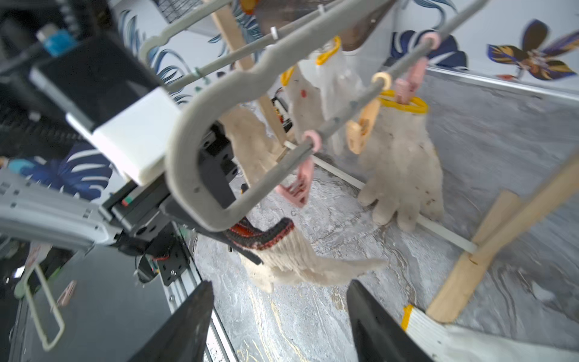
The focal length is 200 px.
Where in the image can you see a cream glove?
(301, 260)

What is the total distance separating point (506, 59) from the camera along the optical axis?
0.42 metres

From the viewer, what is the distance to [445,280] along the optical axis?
306 millimetres

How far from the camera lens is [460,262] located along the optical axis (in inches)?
12.04

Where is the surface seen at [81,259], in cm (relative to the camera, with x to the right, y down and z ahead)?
(-65.3, 25.2, 66.3)

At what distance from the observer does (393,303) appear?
0.32 meters

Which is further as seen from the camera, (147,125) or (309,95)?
(309,95)

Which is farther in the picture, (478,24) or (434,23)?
(434,23)

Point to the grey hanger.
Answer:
(186, 150)

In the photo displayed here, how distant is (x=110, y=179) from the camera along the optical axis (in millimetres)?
668

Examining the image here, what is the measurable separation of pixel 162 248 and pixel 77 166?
1.193 feet

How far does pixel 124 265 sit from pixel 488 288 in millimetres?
802

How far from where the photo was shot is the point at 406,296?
12.61 inches

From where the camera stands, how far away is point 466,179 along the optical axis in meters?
0.36

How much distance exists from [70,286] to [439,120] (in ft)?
3.55

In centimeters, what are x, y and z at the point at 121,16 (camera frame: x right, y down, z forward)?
(-39.6, -37.4, 50.4)

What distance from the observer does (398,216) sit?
37.5 centimetres

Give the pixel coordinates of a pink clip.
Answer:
[298,184]

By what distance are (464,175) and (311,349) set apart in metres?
0.39

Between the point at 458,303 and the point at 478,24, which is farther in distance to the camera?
the point at 478,24
